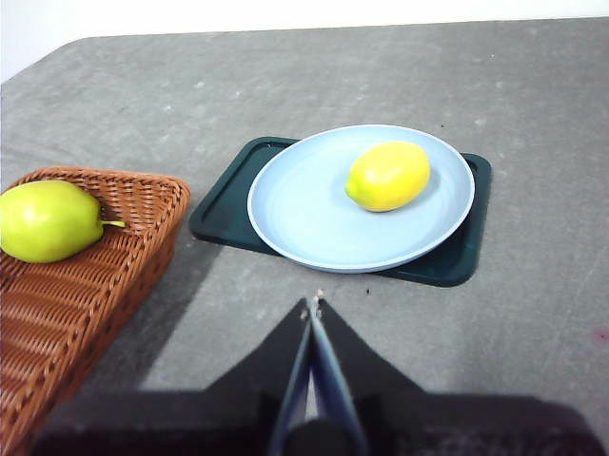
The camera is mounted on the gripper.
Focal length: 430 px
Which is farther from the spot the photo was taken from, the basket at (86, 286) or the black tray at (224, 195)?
The black tray
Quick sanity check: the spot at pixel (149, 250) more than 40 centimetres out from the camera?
No
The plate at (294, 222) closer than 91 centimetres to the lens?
Yes
